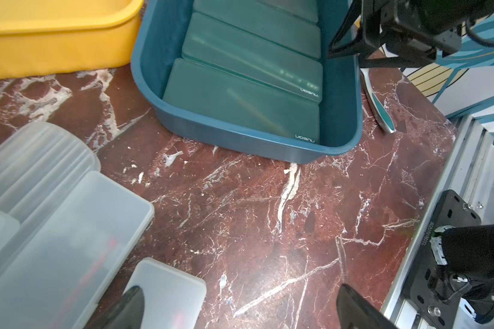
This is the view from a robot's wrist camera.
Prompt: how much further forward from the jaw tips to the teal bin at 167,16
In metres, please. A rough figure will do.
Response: Approx. 0.22 m.

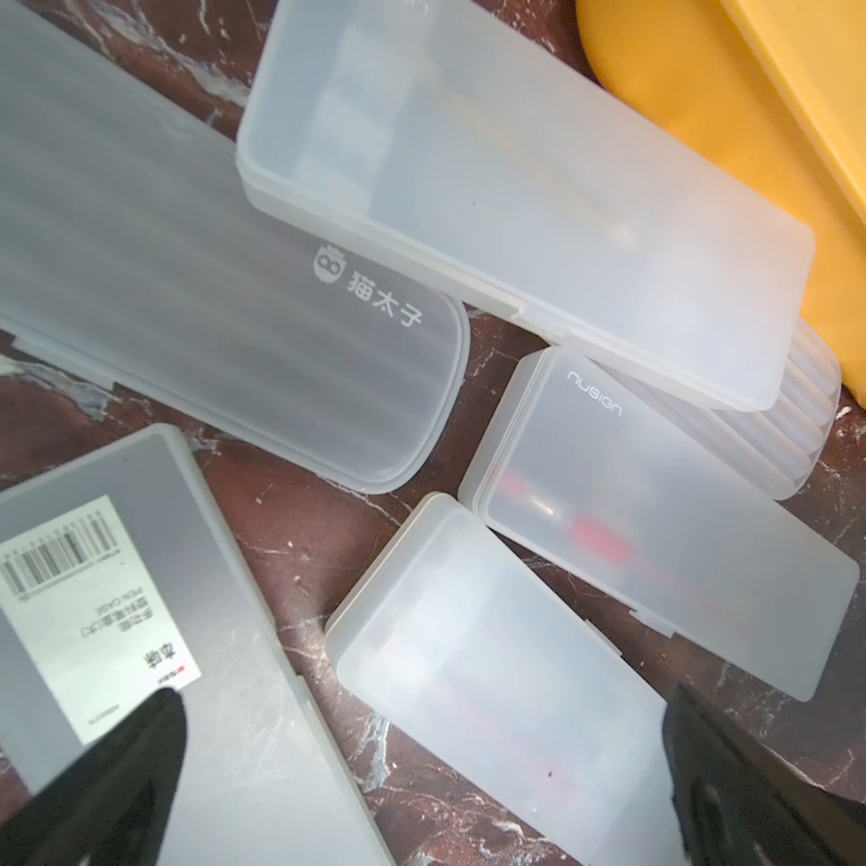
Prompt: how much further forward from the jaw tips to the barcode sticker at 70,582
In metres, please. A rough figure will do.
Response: Approx. 0.04 m.

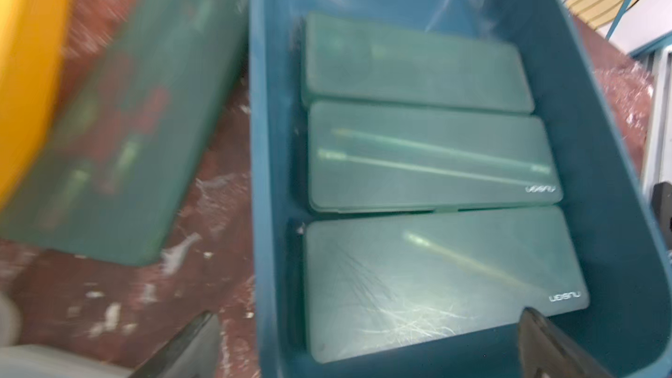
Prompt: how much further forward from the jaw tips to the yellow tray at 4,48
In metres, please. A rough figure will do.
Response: Approx. 0.07 m.

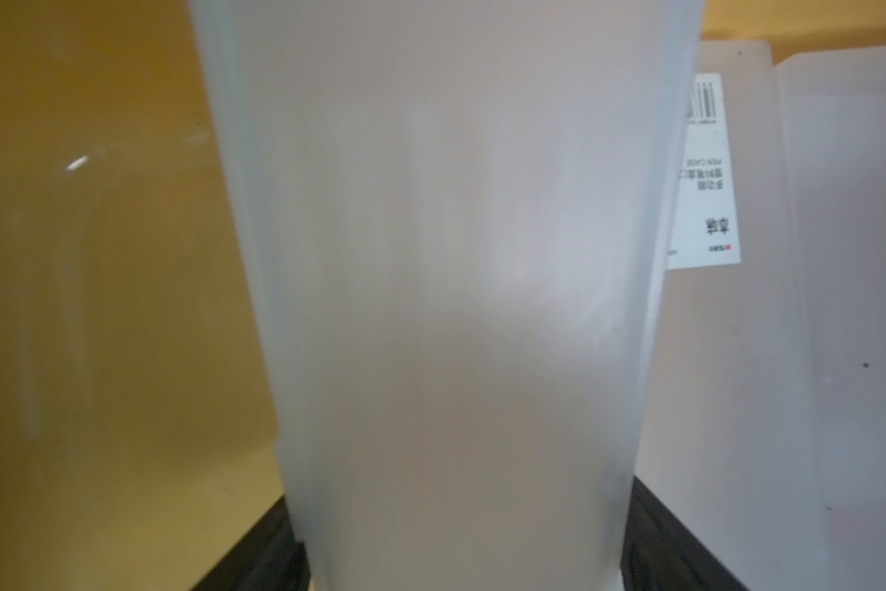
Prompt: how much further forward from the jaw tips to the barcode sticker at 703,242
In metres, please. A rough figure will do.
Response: Approx. 0.03 m.

